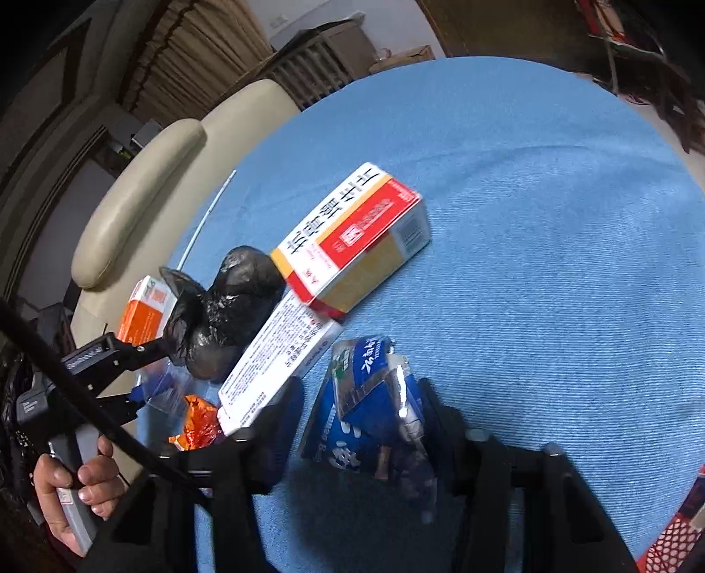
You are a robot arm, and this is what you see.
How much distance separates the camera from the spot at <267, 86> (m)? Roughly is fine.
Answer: 0.65 meters
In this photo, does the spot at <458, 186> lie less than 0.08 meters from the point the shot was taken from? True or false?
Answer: False
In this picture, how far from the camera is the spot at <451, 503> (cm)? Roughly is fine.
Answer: 9 centimeters
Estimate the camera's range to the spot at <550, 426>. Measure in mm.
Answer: 86 millimeters
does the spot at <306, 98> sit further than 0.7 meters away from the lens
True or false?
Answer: True
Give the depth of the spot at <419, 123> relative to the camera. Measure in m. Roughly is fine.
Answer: 0.24 meters
